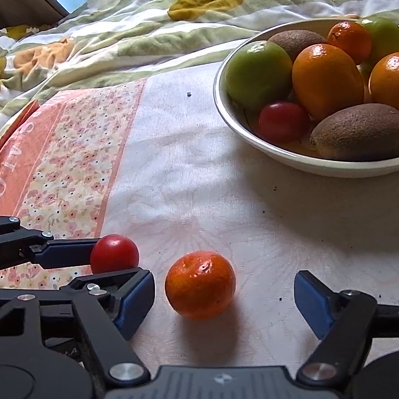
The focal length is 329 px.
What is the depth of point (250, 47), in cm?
23.4
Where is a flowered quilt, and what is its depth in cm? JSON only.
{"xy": [138, 29], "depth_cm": 84.9}
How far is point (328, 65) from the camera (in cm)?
20.6
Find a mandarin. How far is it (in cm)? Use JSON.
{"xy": [200, 290], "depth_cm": 16.5}
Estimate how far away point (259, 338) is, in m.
0.17
